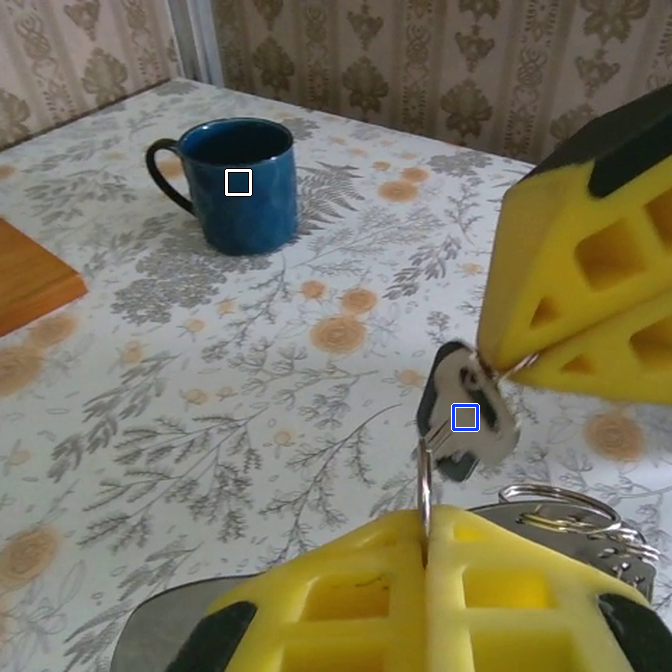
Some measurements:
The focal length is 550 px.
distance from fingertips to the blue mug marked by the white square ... 0.374 meters
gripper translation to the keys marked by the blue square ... 0.008 meters to the right / 0.007 meters up / 0.025 meters forward
